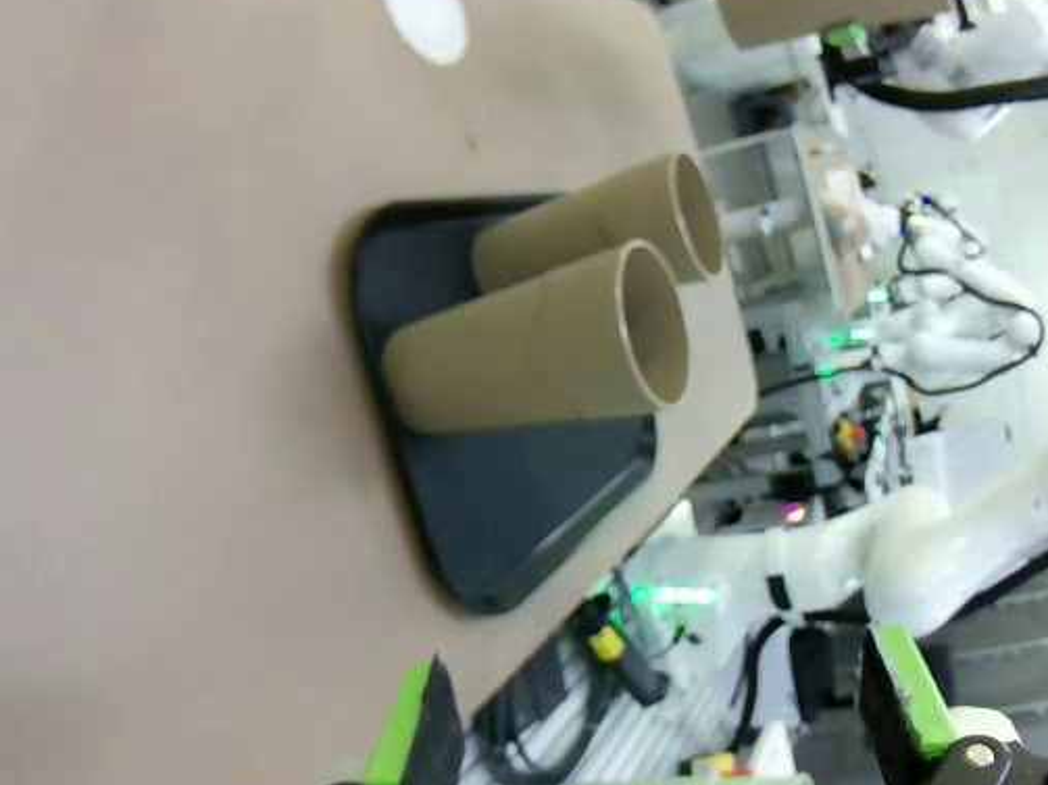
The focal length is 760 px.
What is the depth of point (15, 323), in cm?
23.4
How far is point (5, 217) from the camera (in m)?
0.23
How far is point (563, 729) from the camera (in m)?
0.76
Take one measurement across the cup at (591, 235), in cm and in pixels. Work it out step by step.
Actual span ~ 17.0 cm
Opposite edges: (471, 260), (716, 211)
Span in the image = sqrt((716 - 471)**2 + (260 - 211)**2) = 250 px
